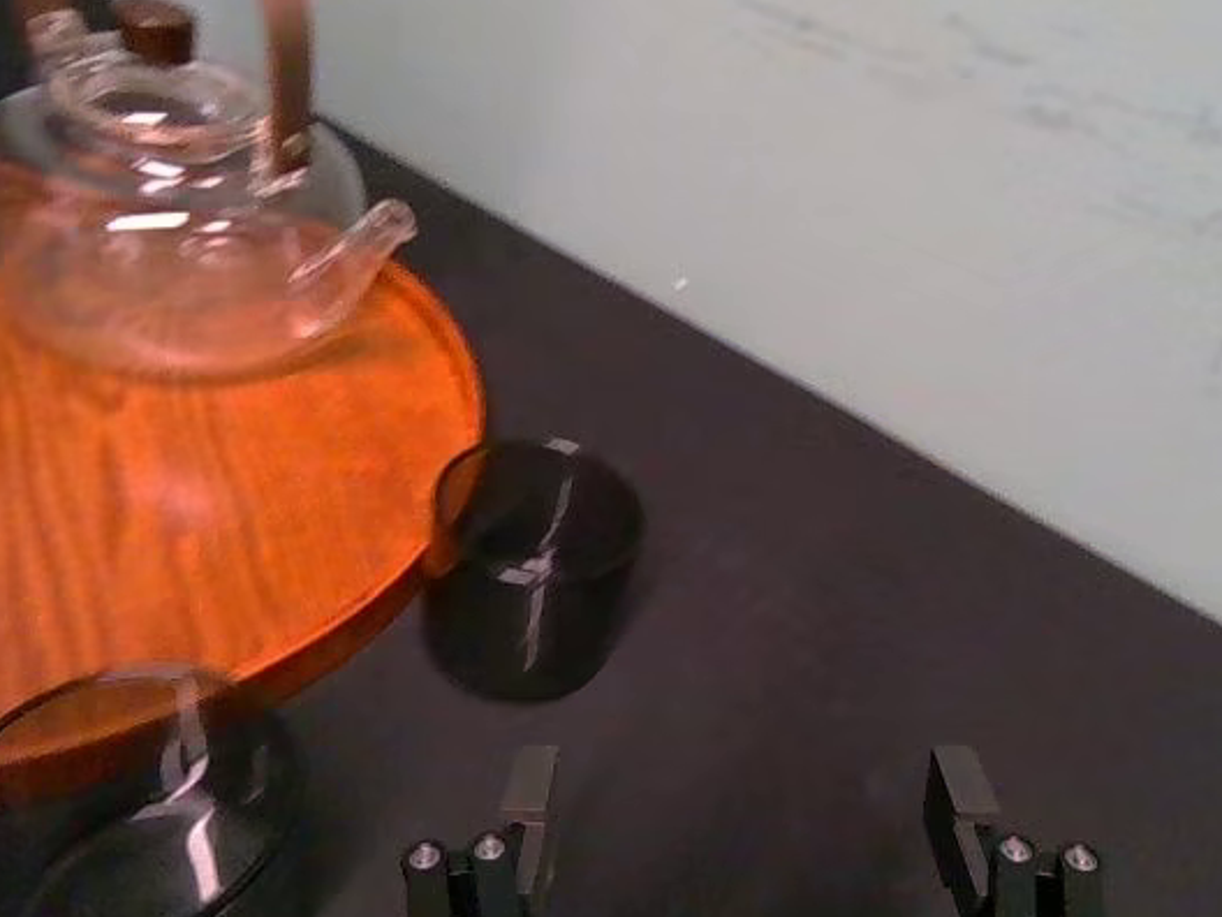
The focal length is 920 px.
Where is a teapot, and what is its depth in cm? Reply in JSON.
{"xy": [170, 221], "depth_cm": 32.0}
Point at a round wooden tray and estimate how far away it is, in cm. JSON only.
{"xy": [232, 526], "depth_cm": 30.9}
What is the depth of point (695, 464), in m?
0.41
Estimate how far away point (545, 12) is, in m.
0.48
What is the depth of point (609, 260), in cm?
52.8
